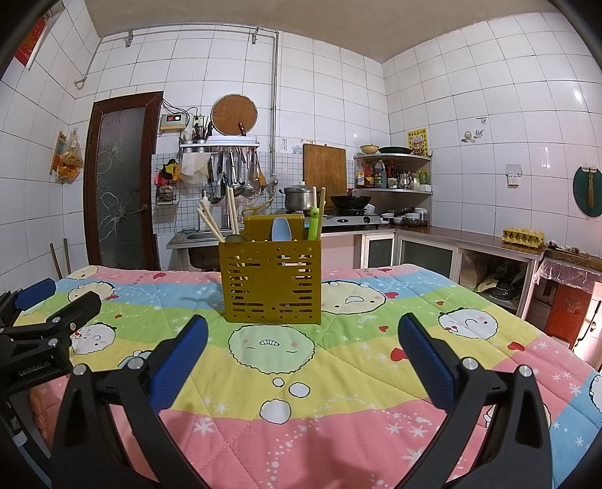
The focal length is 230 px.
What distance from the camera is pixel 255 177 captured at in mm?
1657

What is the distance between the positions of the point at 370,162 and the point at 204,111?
1536 millimetres

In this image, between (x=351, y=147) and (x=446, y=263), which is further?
(x=351, y=147)

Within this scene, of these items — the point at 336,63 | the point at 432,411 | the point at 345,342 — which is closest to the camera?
the point at 432,411

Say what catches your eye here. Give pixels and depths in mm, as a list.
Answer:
- utensil caddy [273, 284]: 337 mm
- quilted table [339, 376]: 219 mm

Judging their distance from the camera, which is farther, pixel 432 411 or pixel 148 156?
pixel 148 156

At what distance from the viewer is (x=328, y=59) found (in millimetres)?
1775

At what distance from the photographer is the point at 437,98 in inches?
61.55

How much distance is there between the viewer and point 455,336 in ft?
0.81

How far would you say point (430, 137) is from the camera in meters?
1.76

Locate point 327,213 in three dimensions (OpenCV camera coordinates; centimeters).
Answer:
(19.3, -25.0, 171.7)

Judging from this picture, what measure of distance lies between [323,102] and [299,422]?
2.26m

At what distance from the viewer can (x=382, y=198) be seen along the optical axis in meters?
2.19

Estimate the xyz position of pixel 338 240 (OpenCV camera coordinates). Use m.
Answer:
(0.240, -0.042, 1.492)

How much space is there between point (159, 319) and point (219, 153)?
1.47 metres

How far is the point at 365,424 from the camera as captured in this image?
15.0 centimetres

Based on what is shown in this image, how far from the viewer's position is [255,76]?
1543mm

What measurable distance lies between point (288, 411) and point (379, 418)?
3.27 inches
